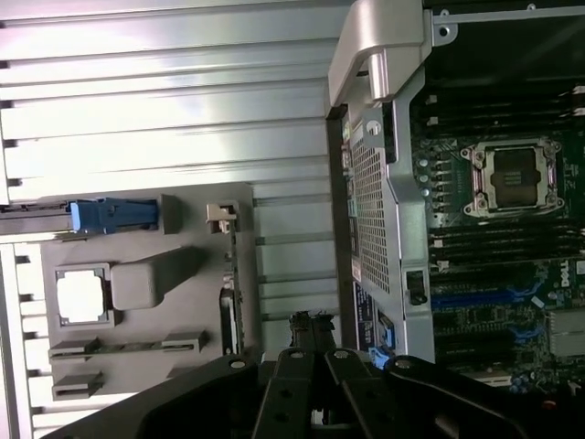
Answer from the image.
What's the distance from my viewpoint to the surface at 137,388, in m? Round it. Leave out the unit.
0.37
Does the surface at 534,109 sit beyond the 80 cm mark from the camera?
Nope
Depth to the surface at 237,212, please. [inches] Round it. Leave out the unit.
13
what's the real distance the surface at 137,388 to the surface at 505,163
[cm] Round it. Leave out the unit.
43
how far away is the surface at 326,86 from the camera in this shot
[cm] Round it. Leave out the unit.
33
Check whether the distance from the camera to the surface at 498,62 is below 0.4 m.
Yep
